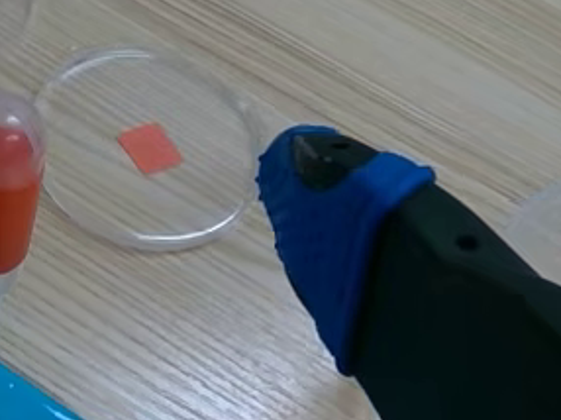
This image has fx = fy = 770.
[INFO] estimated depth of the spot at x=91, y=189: 27.6 cm
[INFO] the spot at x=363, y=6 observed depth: 38.4 cm
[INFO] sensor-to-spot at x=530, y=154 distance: 36.6 cm
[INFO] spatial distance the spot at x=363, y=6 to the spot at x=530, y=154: 10.4 cm
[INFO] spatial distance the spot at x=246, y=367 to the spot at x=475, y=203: 13.2 cm
